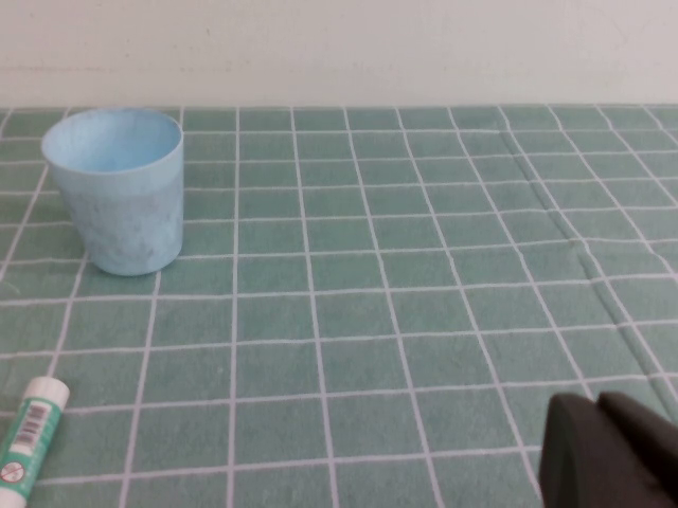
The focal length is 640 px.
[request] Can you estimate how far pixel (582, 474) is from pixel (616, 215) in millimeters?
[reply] 479 millimetres
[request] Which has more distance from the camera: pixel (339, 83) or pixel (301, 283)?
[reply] pixel (339, 83)
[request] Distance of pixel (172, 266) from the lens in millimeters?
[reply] 453 millimetres
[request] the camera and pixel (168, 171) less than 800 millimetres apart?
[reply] yes
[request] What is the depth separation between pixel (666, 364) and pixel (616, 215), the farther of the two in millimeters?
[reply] 116 millimetres
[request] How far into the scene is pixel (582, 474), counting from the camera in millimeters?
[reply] 85 millimetres
